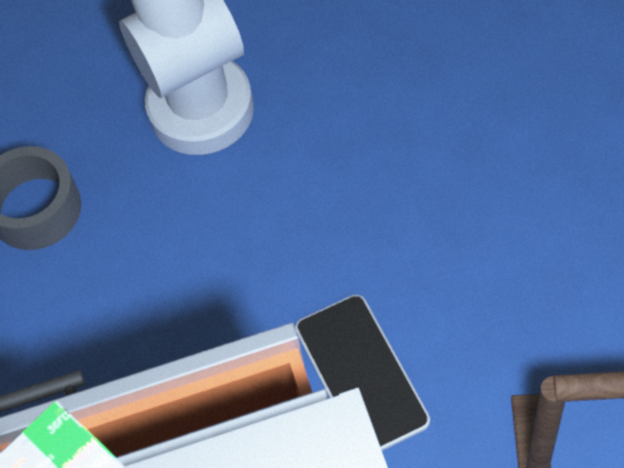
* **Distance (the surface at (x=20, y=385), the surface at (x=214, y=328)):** 0.20 metres
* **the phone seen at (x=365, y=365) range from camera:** 1.28 metres
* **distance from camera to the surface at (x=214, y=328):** 1.32 metres
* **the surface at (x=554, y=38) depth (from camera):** 1.46 metres
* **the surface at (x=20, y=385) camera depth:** 1.31 metres
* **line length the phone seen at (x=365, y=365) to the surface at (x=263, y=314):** 0.12 metres
